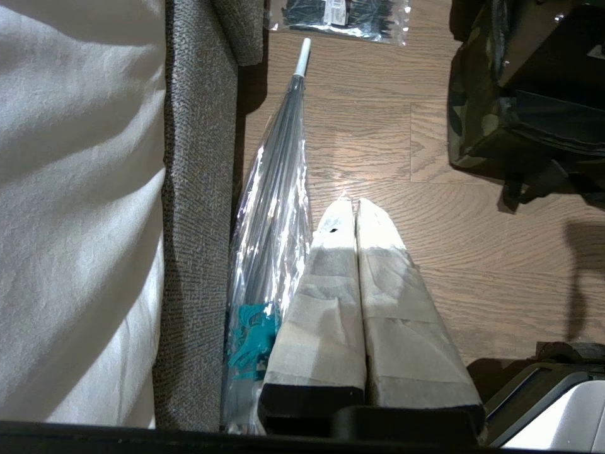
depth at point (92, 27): 0.22 m.
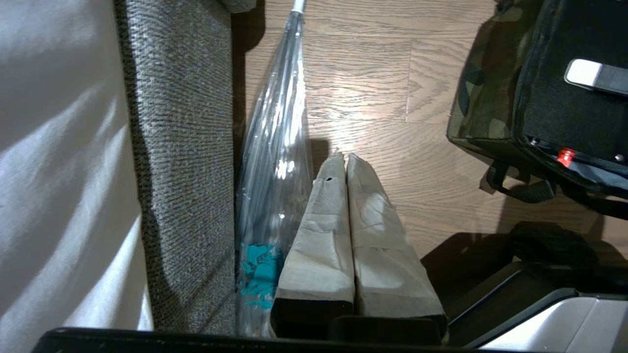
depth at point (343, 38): 0.50 m.
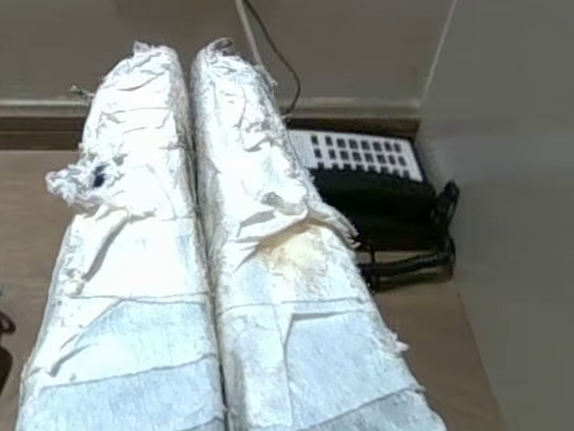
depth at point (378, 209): 0.94 m.
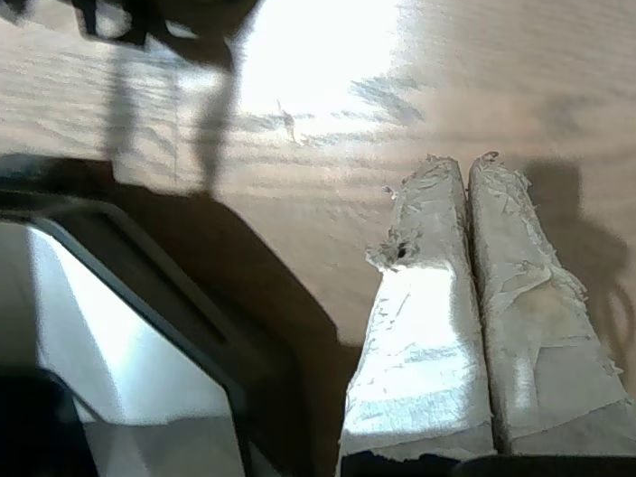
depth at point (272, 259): 0.62 m.
